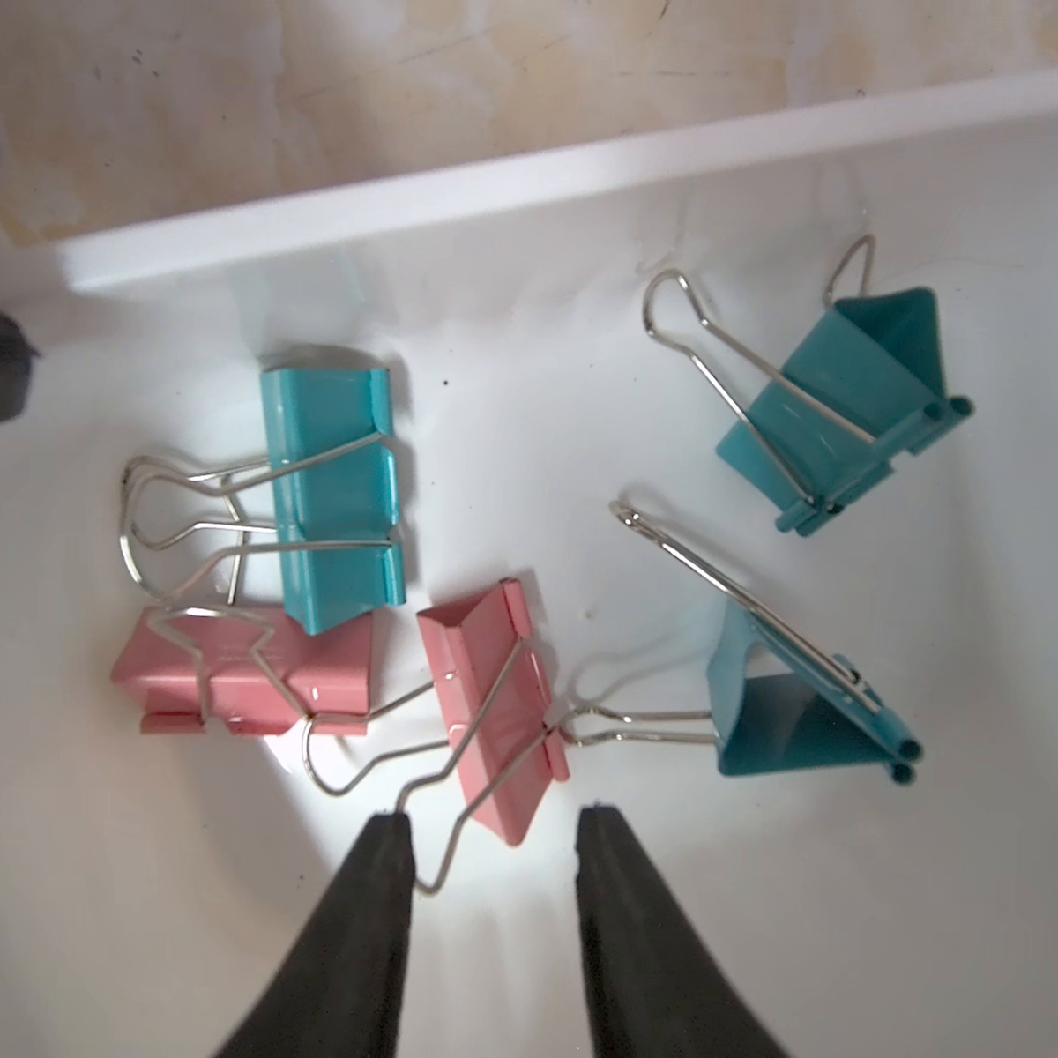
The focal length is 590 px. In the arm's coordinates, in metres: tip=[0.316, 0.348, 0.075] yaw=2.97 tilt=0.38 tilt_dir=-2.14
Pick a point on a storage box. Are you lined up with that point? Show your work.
Storage box: at (549, 175)
Going straight down, the gripper lands at: (460, 729)
Error right in the image: about 0.006 m
Error up in the image: about 0.095 m
Image right, in the arm's axes = (cos(yaw), sin(yaw)) = (cos(2.97), sin(2.97)) = (-0.985, 0.171)
Image up, in the arm's axes = (-sin(yaw), cos(yaw)) = (-0.171, -0.985)
Move = error right * image right + error up * image up = 0.006 * (-0.985, 0.171) + 0.095 * (-0.171, -0.985) = (-0.022, -0.093) m
Target = tip + move = (0.316, 0.348) + (-0.022, -0.093) = (0.294, 0.255) m
Length of the move = sqrt((-0.022)^2 + (-0.093)^2) = 0.096 m
Lined up (within 0.02 m)? 0.096 >= 0.02, so no
